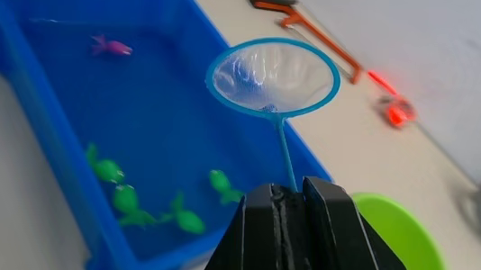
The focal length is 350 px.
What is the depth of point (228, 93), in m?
0.198
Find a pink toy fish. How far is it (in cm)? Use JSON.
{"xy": [113, 47], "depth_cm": 34.9}
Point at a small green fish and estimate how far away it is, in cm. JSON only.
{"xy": [106, 169], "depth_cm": 27.5}
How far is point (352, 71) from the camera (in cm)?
68.0
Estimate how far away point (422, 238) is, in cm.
33.7
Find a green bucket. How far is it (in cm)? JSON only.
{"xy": [398, 228], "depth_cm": 34.4}
